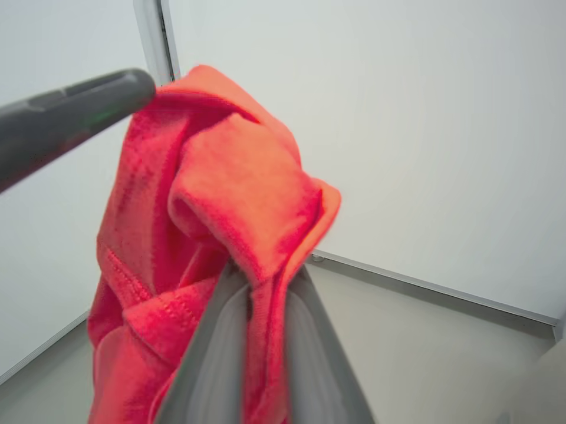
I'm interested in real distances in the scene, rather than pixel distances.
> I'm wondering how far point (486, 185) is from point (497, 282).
225mm
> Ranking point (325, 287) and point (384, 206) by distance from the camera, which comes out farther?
point (325, 287)
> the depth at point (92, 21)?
562mm
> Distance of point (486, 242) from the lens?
634mm
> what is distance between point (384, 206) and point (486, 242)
214mm
